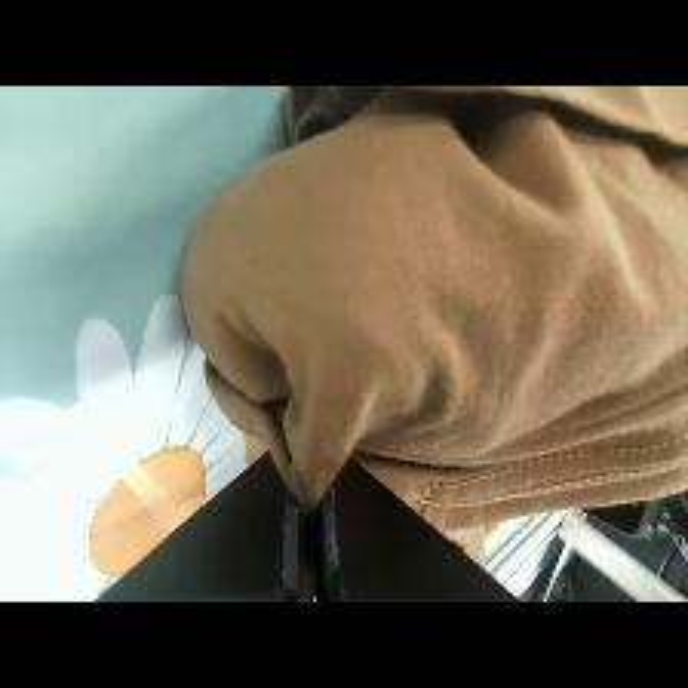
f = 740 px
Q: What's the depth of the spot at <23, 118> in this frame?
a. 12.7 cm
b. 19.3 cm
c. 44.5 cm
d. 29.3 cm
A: a. 12.7 cm
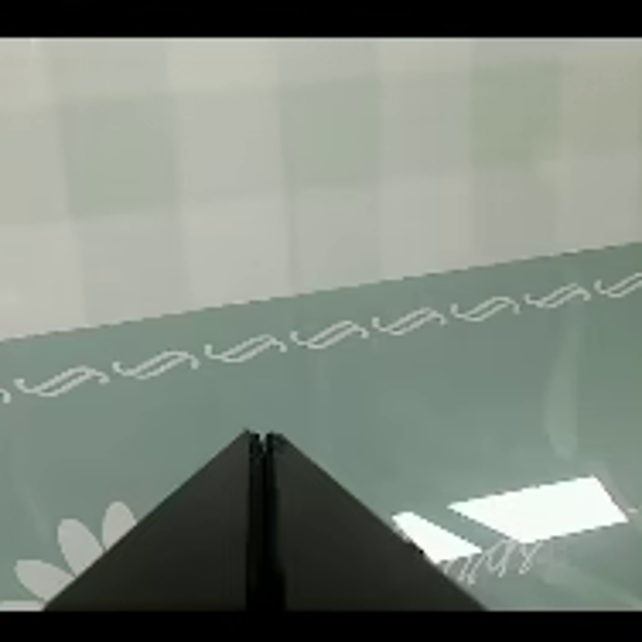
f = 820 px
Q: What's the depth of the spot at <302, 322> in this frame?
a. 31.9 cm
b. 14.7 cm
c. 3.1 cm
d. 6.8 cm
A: a. 31.9 cm
